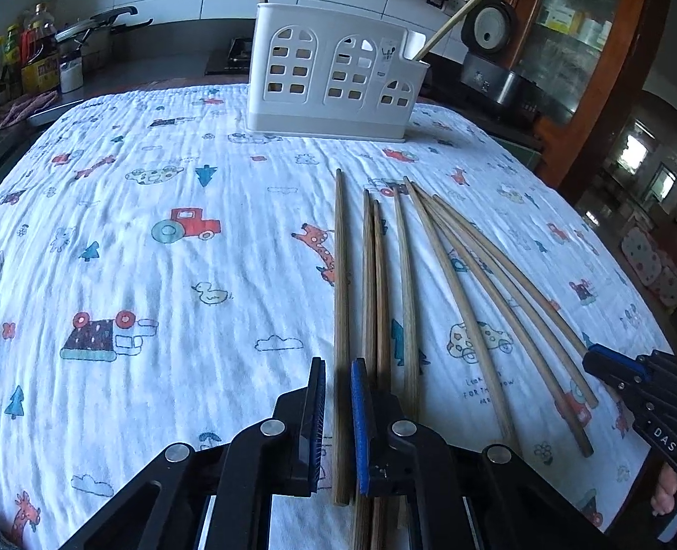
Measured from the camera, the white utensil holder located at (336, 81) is 26.9 cm away.
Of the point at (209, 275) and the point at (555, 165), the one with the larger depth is the point at (555, 165).
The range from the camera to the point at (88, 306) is 12.4 cm.
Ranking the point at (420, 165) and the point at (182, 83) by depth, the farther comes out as the point at (182, 83).
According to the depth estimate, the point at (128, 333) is 12.3 cm from the camera.
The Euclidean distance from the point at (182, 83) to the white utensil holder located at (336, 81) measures 34.6 cm.
